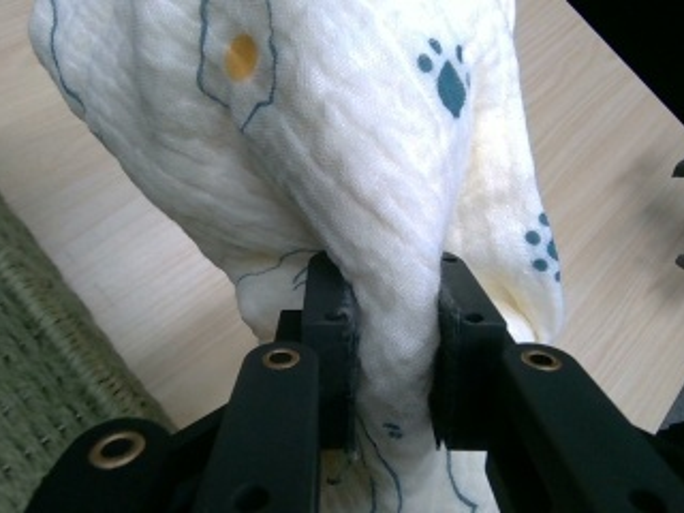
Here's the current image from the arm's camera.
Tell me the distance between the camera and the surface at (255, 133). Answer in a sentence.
It's 8.4cm away.

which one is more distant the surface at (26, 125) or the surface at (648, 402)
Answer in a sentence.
The surface at (648, 402) sits farther back.

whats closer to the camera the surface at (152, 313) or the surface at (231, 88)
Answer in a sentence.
The nearer one is the surface at (231, 88).

